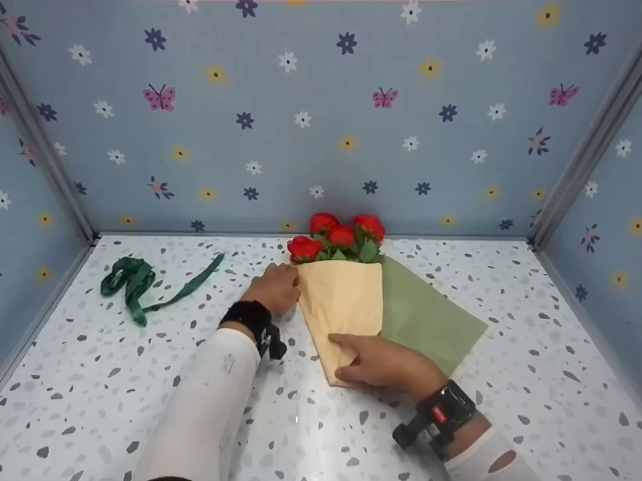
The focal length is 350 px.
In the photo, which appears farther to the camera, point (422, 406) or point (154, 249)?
point (154, 249)

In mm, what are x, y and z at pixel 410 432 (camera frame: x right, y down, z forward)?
(133, 287, 522)

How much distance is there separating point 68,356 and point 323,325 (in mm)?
477

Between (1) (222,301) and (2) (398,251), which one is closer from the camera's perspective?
(1) (222,301)

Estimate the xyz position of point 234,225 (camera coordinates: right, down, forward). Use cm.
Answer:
(-23.0, -4.0, 94.1)

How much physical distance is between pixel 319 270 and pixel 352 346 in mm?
210

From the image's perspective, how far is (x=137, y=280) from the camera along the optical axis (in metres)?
0.757

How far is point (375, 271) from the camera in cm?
76.5

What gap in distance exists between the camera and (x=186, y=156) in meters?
0.814

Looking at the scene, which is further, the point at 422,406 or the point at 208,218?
the point at 208,218

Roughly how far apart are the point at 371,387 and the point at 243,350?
239 millimetres

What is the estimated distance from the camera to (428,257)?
874 mm

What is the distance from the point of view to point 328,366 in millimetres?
640

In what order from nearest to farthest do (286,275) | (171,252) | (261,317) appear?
(261,317)
(286,275)
(171,252)

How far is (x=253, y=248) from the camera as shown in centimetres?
87.5

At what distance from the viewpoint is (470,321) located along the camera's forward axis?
73.6 cm

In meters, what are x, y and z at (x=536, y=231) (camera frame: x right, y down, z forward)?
(0.587, -0.024, 0.964)

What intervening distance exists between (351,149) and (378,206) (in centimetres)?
17.5

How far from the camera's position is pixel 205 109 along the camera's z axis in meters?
0.745

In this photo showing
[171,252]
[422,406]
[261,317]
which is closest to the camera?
[422,406]

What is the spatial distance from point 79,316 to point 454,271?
826mm

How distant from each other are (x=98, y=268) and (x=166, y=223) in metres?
0.196

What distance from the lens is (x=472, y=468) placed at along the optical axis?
18.03 inches
